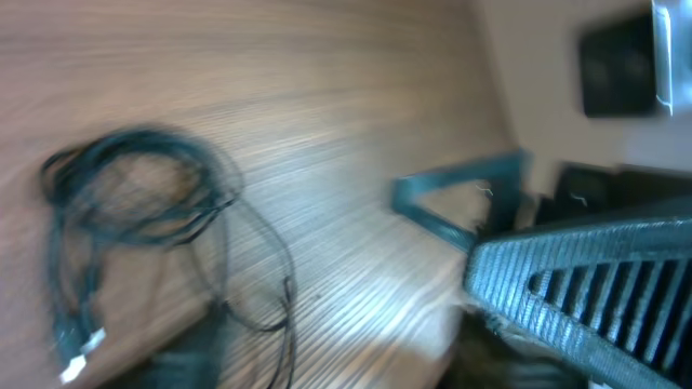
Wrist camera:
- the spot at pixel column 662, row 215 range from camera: 8.0 centimetres
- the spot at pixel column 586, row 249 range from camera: 8.2 centimetres
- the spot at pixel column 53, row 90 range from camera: 21.9 centimetres
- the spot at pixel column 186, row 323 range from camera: 25.3 centimetres
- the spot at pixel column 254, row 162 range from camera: 31.5 centimetres
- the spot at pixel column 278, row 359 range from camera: 30.1 centimetres
